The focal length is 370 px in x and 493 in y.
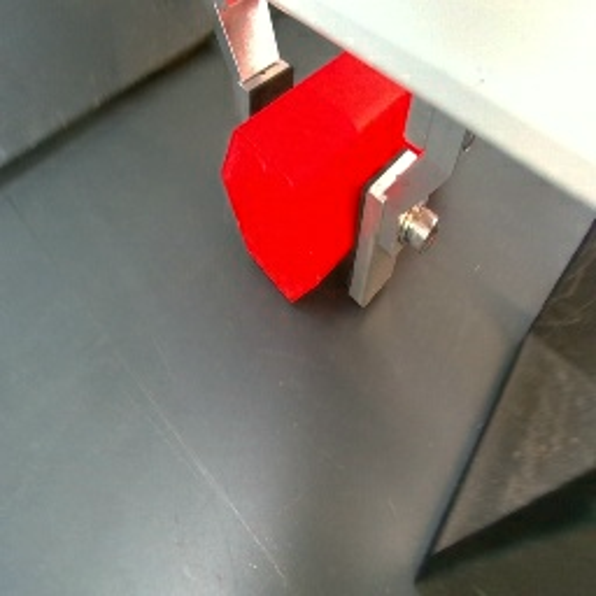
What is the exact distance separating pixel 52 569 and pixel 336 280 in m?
0.12

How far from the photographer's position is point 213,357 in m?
0.13

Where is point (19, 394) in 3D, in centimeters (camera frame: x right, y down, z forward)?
(-9.5, 2.5, 12.6)

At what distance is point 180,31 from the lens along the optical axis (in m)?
0.21

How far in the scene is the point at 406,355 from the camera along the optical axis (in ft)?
0.44

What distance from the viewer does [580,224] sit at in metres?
0.16

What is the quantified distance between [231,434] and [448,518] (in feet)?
0.23

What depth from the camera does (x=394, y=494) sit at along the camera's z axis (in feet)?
0.37

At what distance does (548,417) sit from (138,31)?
0.23 m

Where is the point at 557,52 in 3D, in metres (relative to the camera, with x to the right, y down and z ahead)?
(0.042, -0.030, 0.057)

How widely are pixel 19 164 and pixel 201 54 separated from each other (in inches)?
4.29

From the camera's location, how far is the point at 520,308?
141 millimetres

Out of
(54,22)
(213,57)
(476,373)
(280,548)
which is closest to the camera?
(280,548)

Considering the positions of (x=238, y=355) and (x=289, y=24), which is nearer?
(x=238, y=355)

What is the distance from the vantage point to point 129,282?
14.7cm

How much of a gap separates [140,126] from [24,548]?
0.15 metres

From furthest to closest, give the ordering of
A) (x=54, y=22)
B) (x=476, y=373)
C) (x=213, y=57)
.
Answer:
(x=213, y=57), (x=54, y=22), (x=476, y=373)

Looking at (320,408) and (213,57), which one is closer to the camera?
(320,408)

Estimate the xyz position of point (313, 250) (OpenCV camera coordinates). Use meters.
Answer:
(0.007, -0.013, 0.123)

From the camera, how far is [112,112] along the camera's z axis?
0.20 m

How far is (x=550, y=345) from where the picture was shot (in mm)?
126

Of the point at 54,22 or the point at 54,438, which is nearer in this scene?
the point at 54,438
